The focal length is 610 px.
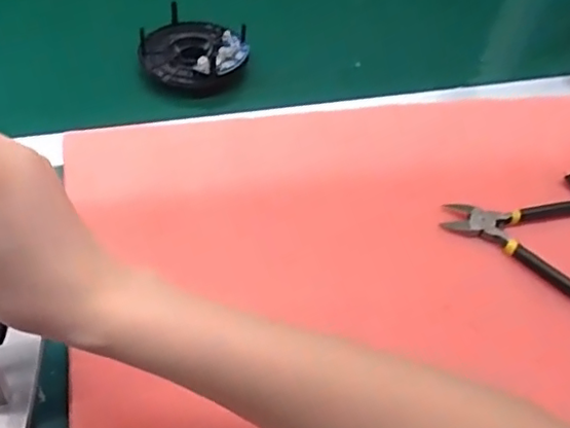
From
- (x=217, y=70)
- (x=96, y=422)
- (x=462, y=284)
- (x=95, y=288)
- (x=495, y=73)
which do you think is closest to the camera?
(x=95, y=288)

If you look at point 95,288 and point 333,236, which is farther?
point 333,236

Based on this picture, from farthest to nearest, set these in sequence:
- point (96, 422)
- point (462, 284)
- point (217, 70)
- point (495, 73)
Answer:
point (495, 73) → point (217, 70) → point (462, 284) → point (96, 422)

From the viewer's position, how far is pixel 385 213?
519mm

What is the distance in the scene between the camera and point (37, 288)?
0.255 m

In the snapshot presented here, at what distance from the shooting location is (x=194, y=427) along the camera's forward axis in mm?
353

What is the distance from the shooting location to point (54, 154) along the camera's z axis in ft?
1.681

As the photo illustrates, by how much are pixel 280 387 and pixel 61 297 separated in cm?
10.7

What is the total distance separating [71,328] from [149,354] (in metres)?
0.037

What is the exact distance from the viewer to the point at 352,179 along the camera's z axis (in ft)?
1.727

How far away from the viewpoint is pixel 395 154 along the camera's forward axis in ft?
1.752

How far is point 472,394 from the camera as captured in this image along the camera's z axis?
27.5cm

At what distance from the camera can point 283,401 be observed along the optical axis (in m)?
0.275

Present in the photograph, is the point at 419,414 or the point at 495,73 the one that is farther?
the point at 495,73

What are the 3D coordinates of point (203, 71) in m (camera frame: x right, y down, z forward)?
(-0.077, -0.126, 0.577)

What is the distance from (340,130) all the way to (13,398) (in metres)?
0.336

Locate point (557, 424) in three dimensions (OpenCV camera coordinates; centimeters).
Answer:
(12.1, 9.6, 28.2)

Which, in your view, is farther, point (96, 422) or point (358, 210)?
point (358, 210)

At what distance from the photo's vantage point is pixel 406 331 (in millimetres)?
539

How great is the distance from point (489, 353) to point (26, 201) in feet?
1.276

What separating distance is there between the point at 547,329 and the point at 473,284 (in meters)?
0.061

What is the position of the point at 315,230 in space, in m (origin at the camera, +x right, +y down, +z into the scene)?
(0.024, 0.017, 0.525)

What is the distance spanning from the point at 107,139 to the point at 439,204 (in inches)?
10.98
